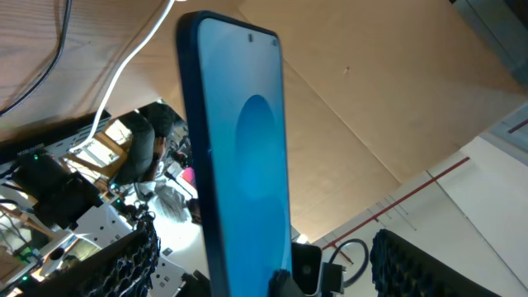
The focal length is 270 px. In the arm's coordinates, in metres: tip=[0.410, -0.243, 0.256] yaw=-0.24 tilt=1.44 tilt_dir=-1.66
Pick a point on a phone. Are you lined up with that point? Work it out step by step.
Phone: pixel (229, 57)
Spot straight below the gripper: (222, 211)
Offset right in the picture ≈ 0.039 m
Offset up in the picture ≈ -0.014 m (measured parallel to the ground, though from here the point appears above the landing spot)
Picture right, in the arm's axes = (cos(yaw), sin(yaw)) = (cos(-0.24), sin(-0.24)) = (0.971, -0.238)
Picture up, in the arm's axes = (-sin(yaw), cos(yaw)) = (0.238, 0.971)
Move = offset right × picture right + offset up × picture up = 0.039 × (0.971, -0.238) + (-0.014) × (0.238, 0.971) = (0.035, -0.023) m
New position = tip + move = (0.410, -0.243) + (0.035, -0.023) = (0.445, -0.266) m
Distance to move = √(0.035² + (-0.023)²) = 0.042 m
Lined up (within 0.02 m)? 0.042 ≥ 0.02, so no
